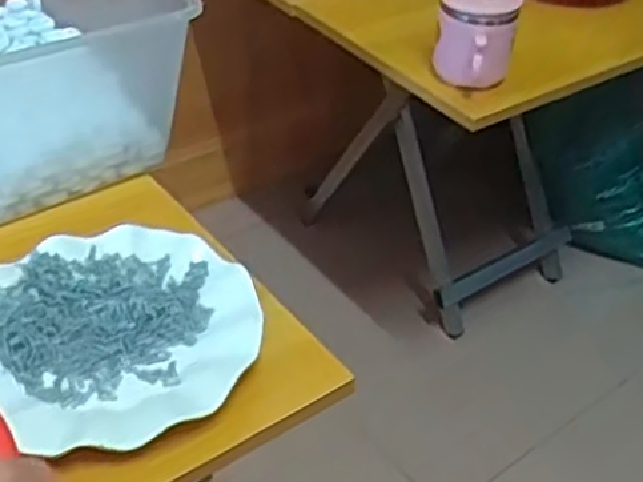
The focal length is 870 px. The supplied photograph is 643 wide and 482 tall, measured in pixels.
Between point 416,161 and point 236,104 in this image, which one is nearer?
point 416,161

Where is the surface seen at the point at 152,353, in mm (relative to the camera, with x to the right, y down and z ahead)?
(-102, 68, 546)

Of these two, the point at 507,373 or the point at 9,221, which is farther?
the point at 507,373

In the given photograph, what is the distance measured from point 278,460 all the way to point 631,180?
698 mm

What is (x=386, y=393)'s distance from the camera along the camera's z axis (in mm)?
1226

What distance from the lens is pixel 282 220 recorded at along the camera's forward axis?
142.0 cm

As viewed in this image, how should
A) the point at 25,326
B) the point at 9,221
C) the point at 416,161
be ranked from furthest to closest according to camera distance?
the point at 416,161, the point at 9,221, the point at 25,326

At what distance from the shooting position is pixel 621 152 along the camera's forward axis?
4.265 ft

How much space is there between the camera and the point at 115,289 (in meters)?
0.580

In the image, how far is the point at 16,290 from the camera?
565mm

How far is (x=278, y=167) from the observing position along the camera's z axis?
4.535 ft

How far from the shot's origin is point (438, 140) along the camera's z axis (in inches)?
45.80

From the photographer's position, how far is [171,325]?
0.560 meters

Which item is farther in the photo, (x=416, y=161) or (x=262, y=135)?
(x=262, y=135)

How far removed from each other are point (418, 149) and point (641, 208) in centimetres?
38.4

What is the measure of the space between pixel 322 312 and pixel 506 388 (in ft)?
0.930

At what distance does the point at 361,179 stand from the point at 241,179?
0.787ft

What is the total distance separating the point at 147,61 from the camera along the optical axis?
66.6 cm

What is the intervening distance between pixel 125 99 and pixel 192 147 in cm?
72.2

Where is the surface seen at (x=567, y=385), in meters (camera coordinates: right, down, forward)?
(0.346, 0.203, 1.210)

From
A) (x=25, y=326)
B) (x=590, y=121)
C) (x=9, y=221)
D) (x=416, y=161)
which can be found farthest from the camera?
(x=590, y=121)

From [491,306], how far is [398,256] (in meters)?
0.154

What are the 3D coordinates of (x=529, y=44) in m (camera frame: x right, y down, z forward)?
(0.355, -0.337, 1.458)
